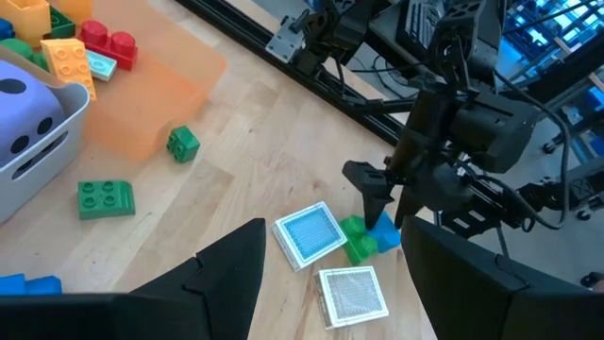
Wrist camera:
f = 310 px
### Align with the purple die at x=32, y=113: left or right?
Left.

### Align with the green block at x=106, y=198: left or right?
Left.

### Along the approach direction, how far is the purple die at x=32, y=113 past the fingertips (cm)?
14.8 centimetres.

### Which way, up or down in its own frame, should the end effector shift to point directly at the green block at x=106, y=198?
Down.

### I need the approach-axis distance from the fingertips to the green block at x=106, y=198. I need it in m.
0.167 metres.

